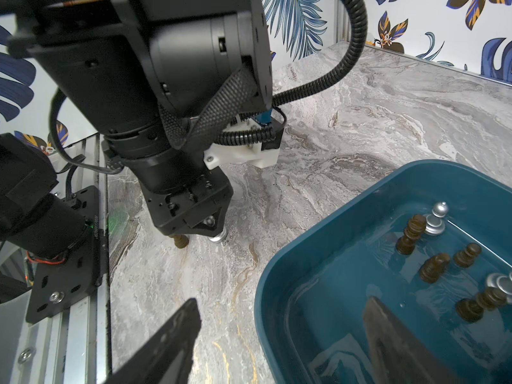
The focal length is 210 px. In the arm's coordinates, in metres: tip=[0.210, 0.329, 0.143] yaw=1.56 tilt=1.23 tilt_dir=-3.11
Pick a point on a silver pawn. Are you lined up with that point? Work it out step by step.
Silver pawn: pixel (435, 228)
Where the gripper would land if lowered straight down: (302, 358)
Gap right in the picture ≈ 0.154 m
Gap up in the picture ≈ 0.106 m
Picture right, in the arm's axes = (cos(yaw), sin(yaw)) = (cos(1.56), sin(1.56)) = (0.011, 1.000)
Picture up, in the arm's axes = (-sin(yaw), cos(yaw)) = (-1.000, 0.011)
Move = gap right * picture right + gap up * picture up = 0.154 * (0.011, 1.000) + 0.106 * (-1.000, 0.011) = (-0.104, 0.155) m
Target = tip + move = (0.210, 0.329) + (-0.104, 0.155) = (0.106, 0.484) m
Length of the move = sqrt((-0.104)^2 + 0.155^2) = 0.187 m
Lined up (within 0.02 m)? 0.187 >= 0.02, so no
